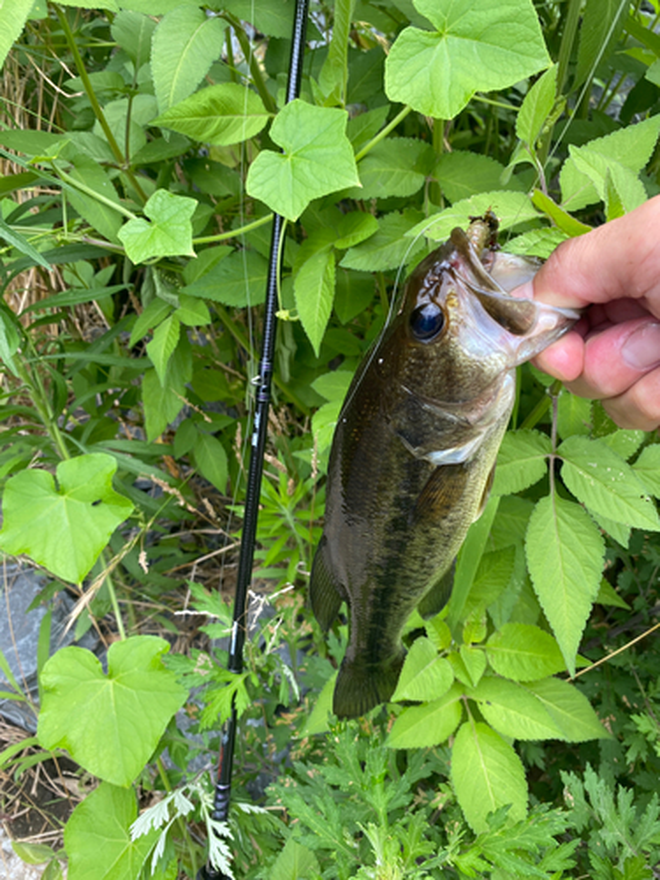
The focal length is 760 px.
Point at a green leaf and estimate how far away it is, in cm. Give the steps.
Pixel: (564, 567)
Edges: (555, 495), (572, 673)
Apparent size = √((572 - 555)² + (673 - 495)²) = 179 px
True size ≈ 10.0 cm
Depth = focal length · true size / apparent size = 760 · 10.0 / 179 = 42.5 cm
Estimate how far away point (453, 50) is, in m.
0.369
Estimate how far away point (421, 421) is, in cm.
38.7
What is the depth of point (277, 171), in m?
0.407
